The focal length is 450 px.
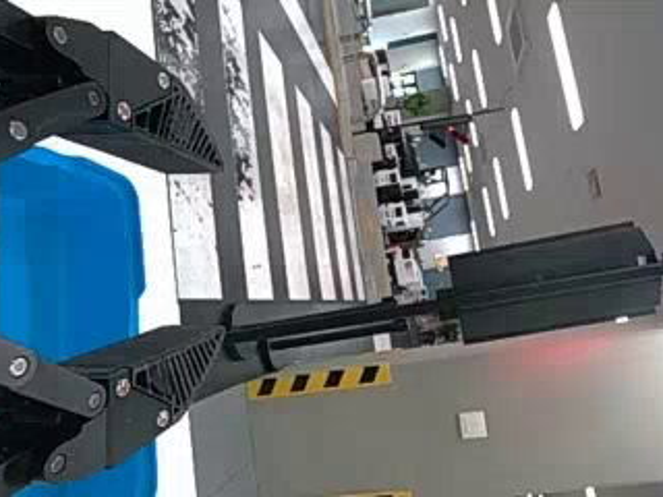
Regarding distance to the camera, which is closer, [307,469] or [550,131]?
[307,469]

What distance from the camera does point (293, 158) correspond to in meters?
4.12

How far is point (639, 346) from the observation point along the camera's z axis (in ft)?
6.68

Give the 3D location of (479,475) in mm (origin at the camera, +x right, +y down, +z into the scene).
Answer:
(734, 1125, 2164)

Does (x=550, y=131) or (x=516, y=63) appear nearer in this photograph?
(x=550, y=131)

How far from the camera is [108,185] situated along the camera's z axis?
0.47m

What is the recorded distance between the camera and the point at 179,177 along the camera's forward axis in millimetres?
2209

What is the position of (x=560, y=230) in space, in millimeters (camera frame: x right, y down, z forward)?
(2854, -220, 5361)

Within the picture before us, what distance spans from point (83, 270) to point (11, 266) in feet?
0.19

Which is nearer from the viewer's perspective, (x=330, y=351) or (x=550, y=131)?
(x=330, y=351)

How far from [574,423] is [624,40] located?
2747mm

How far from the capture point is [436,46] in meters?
8.47

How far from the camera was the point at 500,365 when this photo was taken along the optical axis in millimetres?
2185

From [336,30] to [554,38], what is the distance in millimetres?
3740

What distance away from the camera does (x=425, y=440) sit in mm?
2240

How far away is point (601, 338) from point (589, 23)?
2956 millimetres

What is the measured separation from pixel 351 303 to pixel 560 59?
3.60 m

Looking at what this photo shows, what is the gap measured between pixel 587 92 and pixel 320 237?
2880 millimetres

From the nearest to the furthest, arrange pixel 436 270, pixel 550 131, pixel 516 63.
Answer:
pixel 550 131 < pixel 516 63 < pixel 436 270

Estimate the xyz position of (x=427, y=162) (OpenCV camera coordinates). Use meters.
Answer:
(2.187, -1.943, 9.998)

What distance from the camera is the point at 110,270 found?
471 millimetres

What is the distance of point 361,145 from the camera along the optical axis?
729.8 centimetres

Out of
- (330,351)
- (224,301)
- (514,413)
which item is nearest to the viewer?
(514,413)
